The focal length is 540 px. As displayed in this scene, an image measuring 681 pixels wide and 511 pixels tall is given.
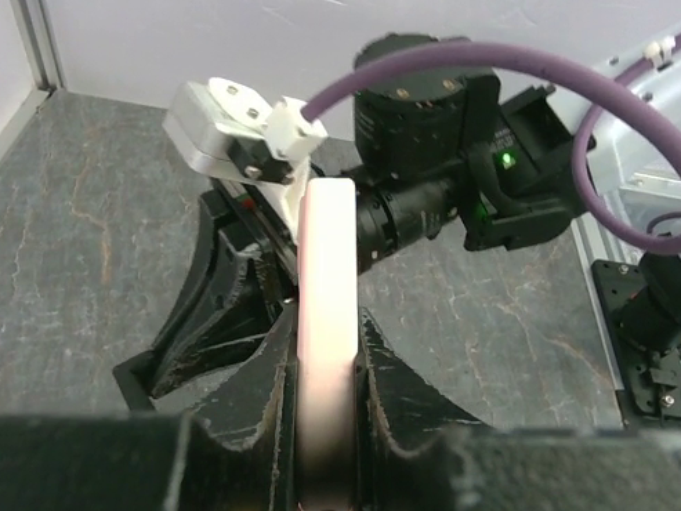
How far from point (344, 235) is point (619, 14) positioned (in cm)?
68.6

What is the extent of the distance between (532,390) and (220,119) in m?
0.453

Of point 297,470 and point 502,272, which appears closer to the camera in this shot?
point 297,470

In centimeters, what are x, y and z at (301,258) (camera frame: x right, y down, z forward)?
(-0.9, 0.1, 11.9)

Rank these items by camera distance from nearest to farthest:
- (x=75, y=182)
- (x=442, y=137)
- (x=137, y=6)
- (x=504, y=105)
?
(x=442, y=137), (x=504, y=105), (x=75, y=182), (x=137, y=6)

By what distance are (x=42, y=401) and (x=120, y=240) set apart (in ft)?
0.609

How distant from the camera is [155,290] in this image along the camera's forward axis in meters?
0.546

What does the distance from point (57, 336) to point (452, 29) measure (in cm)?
56.5

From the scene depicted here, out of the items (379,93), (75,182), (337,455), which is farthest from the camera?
(75,182)

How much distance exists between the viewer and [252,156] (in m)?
0.213

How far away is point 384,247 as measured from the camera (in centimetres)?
30.7

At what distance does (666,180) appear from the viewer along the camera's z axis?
809 mm

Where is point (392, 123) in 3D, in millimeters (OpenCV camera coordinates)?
(25, -62, 256)

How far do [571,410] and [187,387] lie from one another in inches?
14.74

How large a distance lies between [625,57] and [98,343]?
1.556 feet

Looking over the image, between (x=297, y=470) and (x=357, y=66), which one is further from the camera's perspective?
(x=357, y=66)

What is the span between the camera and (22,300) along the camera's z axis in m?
0.514

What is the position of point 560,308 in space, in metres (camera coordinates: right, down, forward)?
(0.252, 0.061, 0.621)

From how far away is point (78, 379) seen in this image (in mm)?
475

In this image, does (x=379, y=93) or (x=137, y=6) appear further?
(x=137, y=6)

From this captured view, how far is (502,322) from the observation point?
0.595m

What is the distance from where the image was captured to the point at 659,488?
3.2 cm

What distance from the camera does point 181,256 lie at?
579 millimetres
